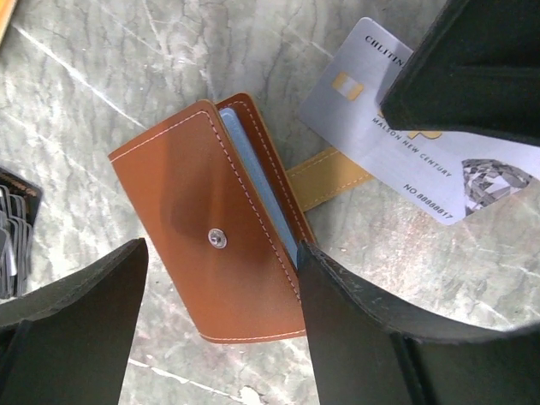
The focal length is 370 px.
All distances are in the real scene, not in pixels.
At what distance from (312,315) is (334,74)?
0.300 ft

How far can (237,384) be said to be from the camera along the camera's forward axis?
216 millimetres

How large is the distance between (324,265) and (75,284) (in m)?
0.070

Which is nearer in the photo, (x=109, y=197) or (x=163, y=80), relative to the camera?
(x=163, y=80)

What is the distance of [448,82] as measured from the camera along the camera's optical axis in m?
0.115

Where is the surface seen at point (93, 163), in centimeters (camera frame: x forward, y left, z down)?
(18.7, 9.3, -2.0)

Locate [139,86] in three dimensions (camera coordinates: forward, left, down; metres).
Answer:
(0.172, 0.062, -0.056)

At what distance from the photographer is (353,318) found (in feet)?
0.266

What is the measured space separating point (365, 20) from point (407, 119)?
37mm

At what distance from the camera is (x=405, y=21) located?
0.152 m

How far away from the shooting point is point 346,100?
0.504ft

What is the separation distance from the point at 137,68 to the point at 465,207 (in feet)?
0.523

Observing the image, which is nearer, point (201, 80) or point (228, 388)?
point (201, 80)

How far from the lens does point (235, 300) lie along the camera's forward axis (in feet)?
0.520

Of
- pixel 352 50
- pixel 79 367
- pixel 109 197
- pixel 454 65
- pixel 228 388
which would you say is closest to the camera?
pixel 79 367

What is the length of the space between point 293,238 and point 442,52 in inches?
3.61

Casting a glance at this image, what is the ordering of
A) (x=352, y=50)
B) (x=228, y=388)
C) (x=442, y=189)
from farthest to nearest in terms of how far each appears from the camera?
1. (x=228, y=388)
2. (x=442, y=189)
3. (x=352, y=50)

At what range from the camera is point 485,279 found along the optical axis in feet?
0.586

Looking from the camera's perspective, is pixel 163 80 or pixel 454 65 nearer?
pixel 454 65

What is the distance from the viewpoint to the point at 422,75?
0.119m

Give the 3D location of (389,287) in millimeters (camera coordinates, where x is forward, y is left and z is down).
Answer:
(186, -58, 41)

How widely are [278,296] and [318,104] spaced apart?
0.083 metres

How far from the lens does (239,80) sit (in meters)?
0.166
